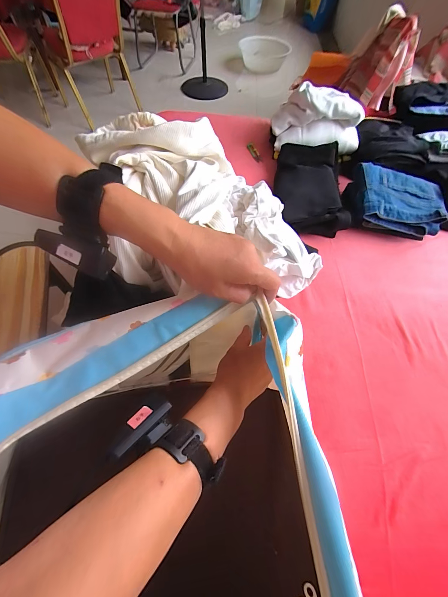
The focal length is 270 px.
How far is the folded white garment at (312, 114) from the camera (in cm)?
87.5
